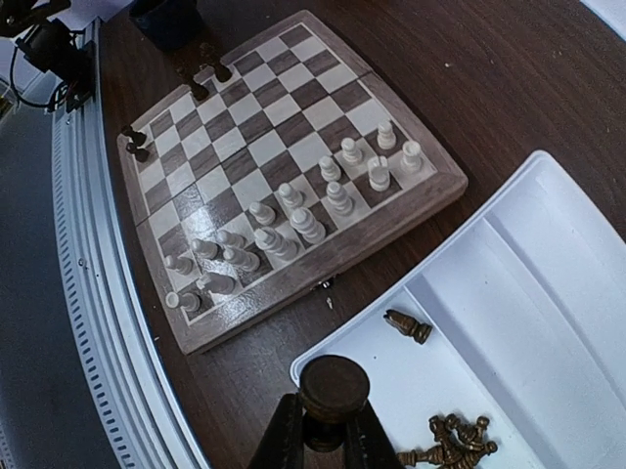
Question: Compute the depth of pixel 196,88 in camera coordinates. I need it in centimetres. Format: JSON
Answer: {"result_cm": 32.6}

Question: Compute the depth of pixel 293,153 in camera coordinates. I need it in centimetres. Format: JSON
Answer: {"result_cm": 28.8}

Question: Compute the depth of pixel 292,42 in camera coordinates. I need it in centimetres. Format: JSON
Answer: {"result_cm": 32.9}

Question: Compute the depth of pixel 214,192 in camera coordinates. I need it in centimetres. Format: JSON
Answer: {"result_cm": 29.7}

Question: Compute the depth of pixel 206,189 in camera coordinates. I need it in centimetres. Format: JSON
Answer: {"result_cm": 30.0}

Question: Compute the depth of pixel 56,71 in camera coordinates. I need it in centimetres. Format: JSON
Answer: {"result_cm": 41.0}

